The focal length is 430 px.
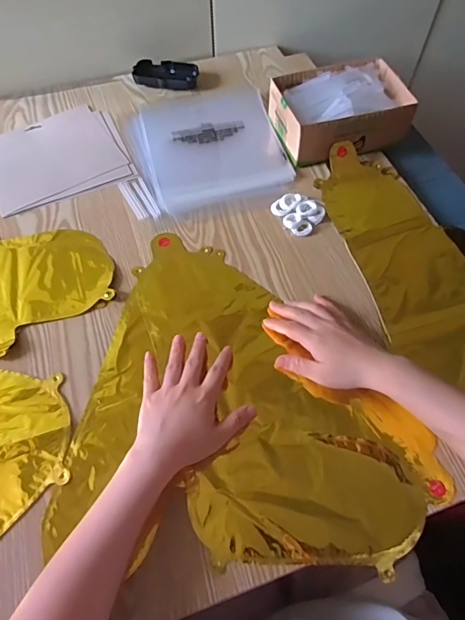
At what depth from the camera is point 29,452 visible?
0.449m

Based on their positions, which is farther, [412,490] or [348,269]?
[348,269]

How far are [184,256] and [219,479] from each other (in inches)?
11.20

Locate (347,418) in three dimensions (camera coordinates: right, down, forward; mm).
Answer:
(124, 117, 466)

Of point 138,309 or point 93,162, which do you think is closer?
point 138,309

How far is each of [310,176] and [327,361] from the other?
31.6 centimetres

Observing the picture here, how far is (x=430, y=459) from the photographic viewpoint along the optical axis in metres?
0.447

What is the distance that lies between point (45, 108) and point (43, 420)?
21.36 inches

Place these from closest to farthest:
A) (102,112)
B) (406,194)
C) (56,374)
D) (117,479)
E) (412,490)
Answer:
(117,479) → (412,490) → (56,374) → (406,194) → (102,112)

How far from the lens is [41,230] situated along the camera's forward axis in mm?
604

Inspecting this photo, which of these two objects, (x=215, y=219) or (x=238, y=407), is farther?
(x=215, y=219)

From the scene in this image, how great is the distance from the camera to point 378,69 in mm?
672

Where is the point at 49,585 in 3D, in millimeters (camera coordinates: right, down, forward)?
(-142, 214, 336)

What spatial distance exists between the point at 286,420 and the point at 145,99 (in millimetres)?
597

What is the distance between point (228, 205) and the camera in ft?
2.048

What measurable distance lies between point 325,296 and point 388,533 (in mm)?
263

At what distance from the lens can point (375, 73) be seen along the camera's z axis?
664 millimetres

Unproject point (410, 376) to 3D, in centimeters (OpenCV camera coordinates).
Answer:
(17.5, 6.6, 42.6)

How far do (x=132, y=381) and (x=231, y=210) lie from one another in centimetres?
28.2

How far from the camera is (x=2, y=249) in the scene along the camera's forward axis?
0.583m

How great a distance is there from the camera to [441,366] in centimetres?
49.2

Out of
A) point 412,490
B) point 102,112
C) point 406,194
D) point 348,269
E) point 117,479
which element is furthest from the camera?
point 102,112

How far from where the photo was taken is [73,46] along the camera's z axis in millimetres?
728
